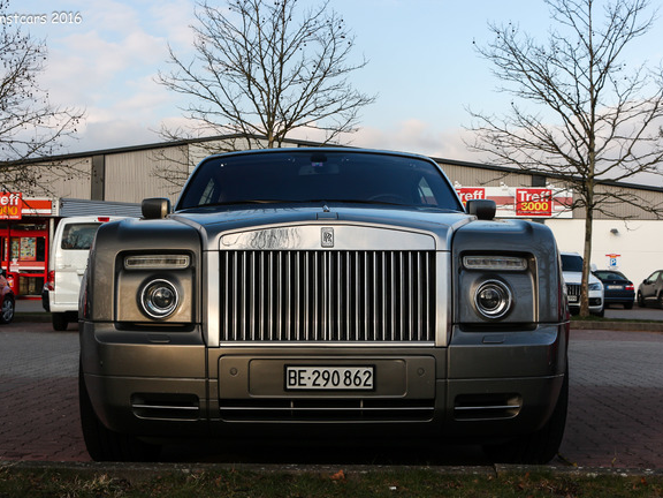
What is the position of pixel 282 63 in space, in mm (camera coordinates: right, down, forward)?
(-1203, -4543, 21555)

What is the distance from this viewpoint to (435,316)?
12.4 feet

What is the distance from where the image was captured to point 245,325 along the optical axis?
149 inches

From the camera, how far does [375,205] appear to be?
4.73 m

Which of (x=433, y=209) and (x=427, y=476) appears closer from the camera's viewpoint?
(x=427, y=476)

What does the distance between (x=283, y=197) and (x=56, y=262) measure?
11960 millimetres

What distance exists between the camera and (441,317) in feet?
12.4

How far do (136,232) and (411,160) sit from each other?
2352mm

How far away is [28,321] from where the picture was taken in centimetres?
2002

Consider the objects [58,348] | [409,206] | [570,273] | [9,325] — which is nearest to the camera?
[409,206]

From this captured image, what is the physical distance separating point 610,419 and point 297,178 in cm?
299

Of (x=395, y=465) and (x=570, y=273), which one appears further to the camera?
(x=570, y=273)

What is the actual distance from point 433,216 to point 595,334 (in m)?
14.0

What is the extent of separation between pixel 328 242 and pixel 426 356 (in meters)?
0.64

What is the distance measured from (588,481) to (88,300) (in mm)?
2364

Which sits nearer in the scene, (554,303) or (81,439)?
(554,303)

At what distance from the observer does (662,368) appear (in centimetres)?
1050

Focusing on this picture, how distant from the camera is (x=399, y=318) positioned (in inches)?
149

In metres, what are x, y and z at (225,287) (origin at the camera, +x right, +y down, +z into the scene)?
(-0.46, 0.17, 3.80)

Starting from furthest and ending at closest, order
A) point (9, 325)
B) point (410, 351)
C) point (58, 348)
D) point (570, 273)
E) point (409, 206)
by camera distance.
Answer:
point (570, 273) → point (9, 325) → point (58, 348) → point (409, 206) → point (410, 351)

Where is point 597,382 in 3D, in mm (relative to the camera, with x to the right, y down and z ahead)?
(2676, 1335, 8822)

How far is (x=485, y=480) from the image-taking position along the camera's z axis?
3815 mm

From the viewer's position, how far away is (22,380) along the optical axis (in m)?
8.35
